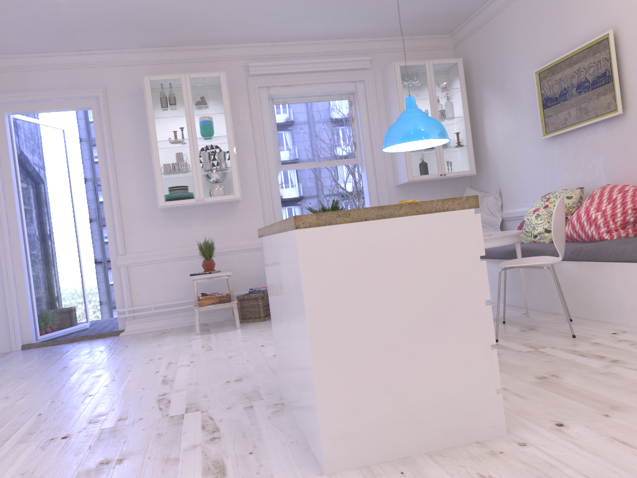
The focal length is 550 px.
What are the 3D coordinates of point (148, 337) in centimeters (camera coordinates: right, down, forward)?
(-163, 95, 529)

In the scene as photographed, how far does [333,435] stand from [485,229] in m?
4.63

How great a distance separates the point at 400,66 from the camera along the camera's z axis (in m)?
5.99

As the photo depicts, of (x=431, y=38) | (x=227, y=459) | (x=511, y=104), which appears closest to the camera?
(x=227, y=459)

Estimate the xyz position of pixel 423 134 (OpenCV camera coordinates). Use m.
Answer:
(0.82, -0.81, 4.29)

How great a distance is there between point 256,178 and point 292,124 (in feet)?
2.60

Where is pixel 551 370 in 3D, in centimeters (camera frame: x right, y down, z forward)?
(111, 62, 263)

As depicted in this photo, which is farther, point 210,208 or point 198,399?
point 210,208

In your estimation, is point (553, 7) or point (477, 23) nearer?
point (553, 7)

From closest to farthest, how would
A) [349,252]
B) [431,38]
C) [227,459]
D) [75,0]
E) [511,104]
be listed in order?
[349,252] → [227,459] → [75,0] → [511,104] → [431,38]

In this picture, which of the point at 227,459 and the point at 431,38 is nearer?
the point at 227,459

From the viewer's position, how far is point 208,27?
540 centimetres

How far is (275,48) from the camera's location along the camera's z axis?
608 cm

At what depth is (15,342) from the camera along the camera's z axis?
5469 mm

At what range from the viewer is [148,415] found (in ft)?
8.83

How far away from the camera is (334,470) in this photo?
5.87 feet

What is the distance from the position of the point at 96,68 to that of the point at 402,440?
5.25m

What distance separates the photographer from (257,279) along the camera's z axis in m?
6.01

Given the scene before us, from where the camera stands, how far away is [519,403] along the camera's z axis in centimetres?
222

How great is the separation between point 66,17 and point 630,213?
4.80 metres

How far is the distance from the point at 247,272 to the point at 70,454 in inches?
148

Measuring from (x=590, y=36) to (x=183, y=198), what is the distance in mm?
3861

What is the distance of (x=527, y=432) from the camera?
6.30ft
